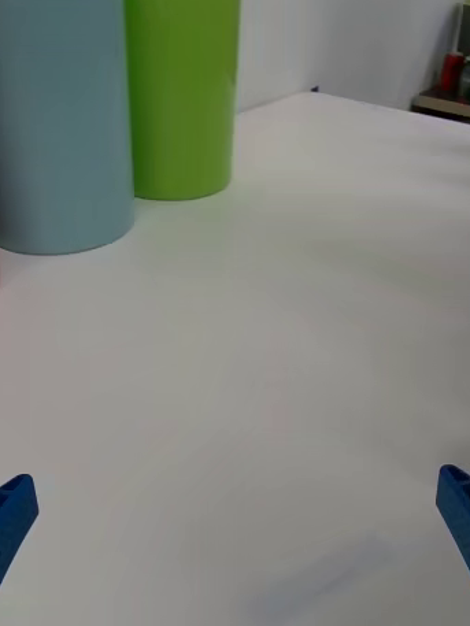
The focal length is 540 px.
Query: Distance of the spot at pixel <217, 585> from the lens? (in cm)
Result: The spot at pixel <217, 585> sits about 25.3 centimeters away.
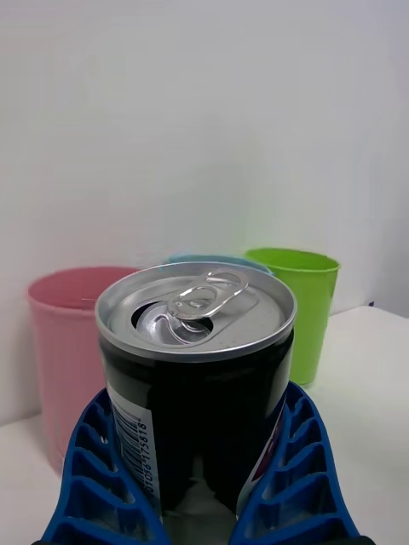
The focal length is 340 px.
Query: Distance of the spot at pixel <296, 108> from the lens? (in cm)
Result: The spot at pixel <296, 108> sits about 62.4 centimeters away.
